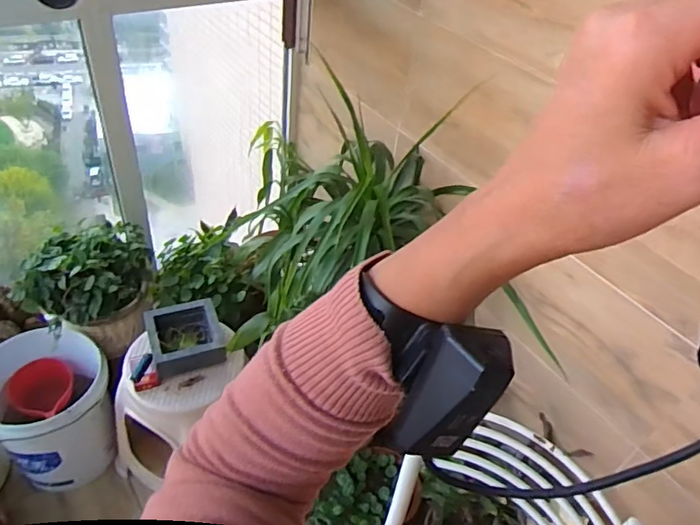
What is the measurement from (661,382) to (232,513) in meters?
0.961

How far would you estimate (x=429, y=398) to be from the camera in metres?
0.247

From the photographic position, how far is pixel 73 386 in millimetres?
1413

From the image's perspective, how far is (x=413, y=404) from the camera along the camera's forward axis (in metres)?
0.256

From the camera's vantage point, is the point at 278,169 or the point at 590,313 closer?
the point at 590,313

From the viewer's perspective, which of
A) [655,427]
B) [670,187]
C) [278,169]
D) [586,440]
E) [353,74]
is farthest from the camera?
[278,169]

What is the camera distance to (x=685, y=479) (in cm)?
101.4

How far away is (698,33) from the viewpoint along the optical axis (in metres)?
0.178

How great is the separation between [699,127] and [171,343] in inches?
47.79

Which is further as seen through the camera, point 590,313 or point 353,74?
point 353,74

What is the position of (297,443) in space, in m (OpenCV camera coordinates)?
(-0.029, 0.098, 0.292)

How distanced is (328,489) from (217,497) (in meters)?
1.123

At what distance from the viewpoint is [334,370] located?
274 mm

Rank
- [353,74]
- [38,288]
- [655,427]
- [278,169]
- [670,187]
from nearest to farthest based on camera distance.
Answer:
1. [670,187]
2. [655,427]
3. [38,288]
4. [353,74]
5. [278,169]

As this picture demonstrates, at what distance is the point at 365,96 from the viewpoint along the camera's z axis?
1.450 meters

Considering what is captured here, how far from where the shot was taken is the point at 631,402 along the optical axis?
3.570 feet

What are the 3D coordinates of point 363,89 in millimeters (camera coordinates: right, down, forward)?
(37, -465, 1453)

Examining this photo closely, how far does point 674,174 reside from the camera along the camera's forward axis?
183 millimetres

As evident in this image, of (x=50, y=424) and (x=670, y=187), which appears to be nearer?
(x=670, y=187)

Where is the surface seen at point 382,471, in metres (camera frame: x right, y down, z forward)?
(0.086, 0.550, 1.427)

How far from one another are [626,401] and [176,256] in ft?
4.050

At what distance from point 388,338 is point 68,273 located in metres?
1.272

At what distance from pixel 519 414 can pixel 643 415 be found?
0.292 meters
